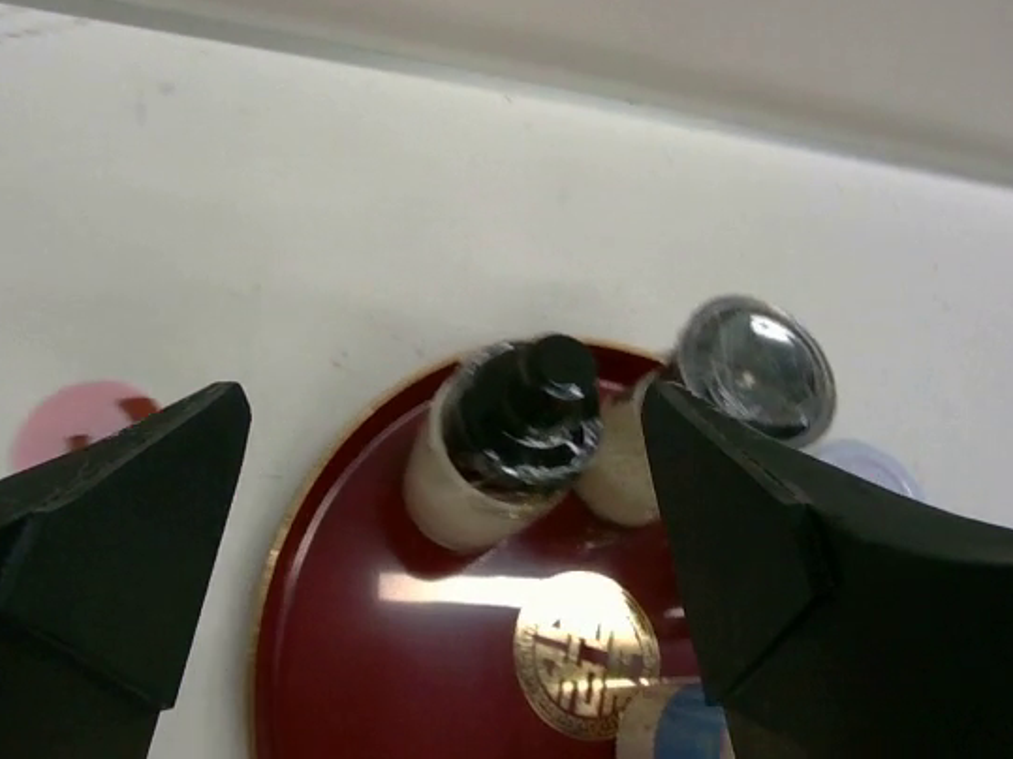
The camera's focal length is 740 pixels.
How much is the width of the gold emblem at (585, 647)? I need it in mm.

63 millimeters

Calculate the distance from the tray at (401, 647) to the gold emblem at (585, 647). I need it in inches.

3.4 inches

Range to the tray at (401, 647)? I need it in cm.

31.9 centimeters

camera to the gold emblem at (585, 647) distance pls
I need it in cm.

33.6 centimeters

